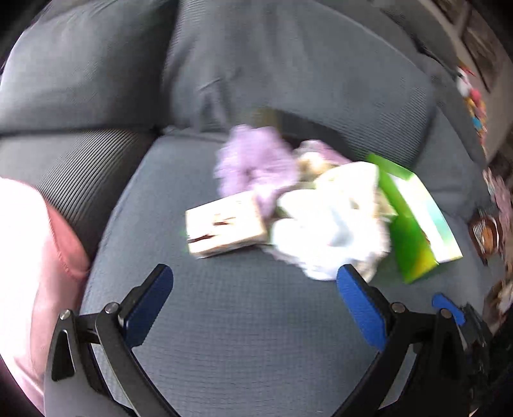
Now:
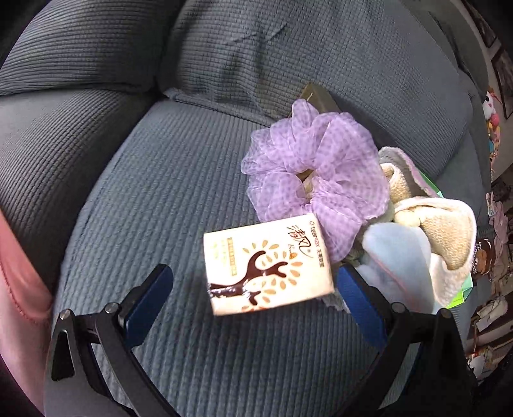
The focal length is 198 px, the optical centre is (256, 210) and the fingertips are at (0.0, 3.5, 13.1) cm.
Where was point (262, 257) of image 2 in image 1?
[219, 217]
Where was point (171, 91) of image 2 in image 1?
[169, 127]
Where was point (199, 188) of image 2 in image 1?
[191, 191]
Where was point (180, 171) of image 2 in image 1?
[178, 183]
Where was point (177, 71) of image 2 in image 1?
[170, 113]
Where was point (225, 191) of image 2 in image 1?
[208, 192]
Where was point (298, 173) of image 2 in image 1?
[241, 169]
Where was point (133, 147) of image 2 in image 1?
[146, 170]
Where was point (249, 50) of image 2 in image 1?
[217, 91]
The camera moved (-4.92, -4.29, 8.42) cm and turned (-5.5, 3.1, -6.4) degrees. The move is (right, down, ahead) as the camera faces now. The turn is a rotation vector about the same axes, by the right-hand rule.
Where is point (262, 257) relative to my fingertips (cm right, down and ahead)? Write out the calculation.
In image 1: (219, 217)
Lens distortion: small
Without the rotation = (219, 217) rotated by (5.5, -3.1, 6.4) degrees = (208, 193)
Shift in y = 193 - 257 = -64 px
Pixels from centre = 193 - 210 = -17 px
Depth = (focal length * move down - pixels from centre * move ahead) / shift = (198 * (-4.29) - (-17) * 8.42) / (-64) = (-849.42 - (-143.14)) / (-64) = -706.28 / (-64) = 11.0 cm
Right of the camera = (x - centre x) * depth / focal length = (262 - 256) * 11.0 / 198 = 0.3 cm
Down from the camera = (y - centre y) * depth / focal length = (257 - 210) * 11.0 / 198 = 2.6 cm
Offset = (right, down, depth) - fingertips = (0.3, 2.6, 11.0) - (0.0, 3.5, 13.1) = (0.3, -0.9, -2.1) cm
Between the fingers? maybe
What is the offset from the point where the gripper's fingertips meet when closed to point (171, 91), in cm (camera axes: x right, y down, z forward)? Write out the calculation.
In image 1: (169, 127)
Lens distortion: too large to triangulate
Depth by eye ~ 22.5 cm
Right of the camera ~ -12.1 cm
Down from the camera ~ -17.0 cm
Offset = (right, down, depth) - fingertips = (-12.1, -17.0, 22.5) - (0.0, 3.5, 13.1) = (-12.1, -20.5, 9.4) cm
Between the fingers? no
